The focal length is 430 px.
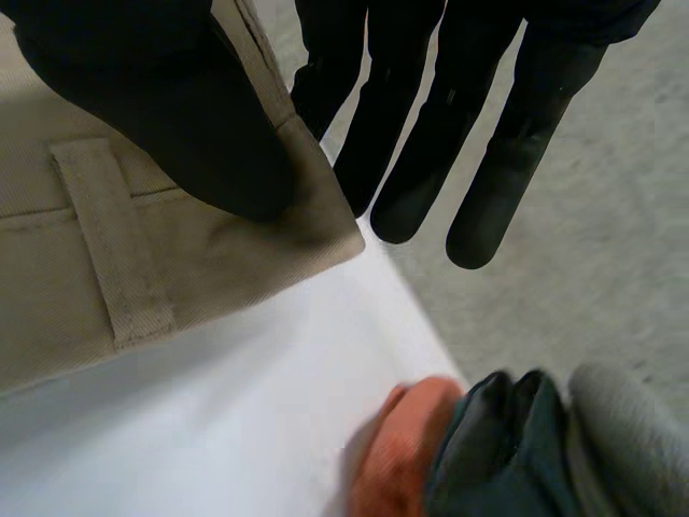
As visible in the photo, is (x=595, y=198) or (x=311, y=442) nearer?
(x=311, y=442)

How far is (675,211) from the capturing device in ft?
1.598

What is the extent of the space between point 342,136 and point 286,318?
359 mm

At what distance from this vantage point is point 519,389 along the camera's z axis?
28.7 cm

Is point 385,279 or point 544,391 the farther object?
point 385,279

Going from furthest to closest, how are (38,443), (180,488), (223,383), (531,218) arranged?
(531,218)
(223,383)
(180,488)
(38,443)

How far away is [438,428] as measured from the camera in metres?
0.299

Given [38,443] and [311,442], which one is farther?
[311,442]

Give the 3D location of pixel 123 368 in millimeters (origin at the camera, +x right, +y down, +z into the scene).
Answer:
(-94, 49, 183)

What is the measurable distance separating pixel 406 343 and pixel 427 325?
4.80 inches

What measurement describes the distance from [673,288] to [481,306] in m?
0.222

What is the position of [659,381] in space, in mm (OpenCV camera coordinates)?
(402, 160, 530)

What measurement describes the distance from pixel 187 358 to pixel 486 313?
461 millimetres

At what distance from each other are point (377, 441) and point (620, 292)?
1.398 feet

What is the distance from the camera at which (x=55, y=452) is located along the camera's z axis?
0.147 meters

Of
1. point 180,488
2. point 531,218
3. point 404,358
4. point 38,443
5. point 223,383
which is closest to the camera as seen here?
point 38,443

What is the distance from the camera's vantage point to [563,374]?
0.565m

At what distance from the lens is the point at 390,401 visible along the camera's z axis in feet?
1.195

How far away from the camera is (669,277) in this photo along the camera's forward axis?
1.649 ft

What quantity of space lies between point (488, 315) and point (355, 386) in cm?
31.0

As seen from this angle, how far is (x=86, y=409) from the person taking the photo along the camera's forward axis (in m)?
0.162

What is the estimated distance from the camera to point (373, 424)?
32.9 centimetres

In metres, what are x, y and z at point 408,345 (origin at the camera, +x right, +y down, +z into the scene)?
(0.078, 0.103, 0.486)
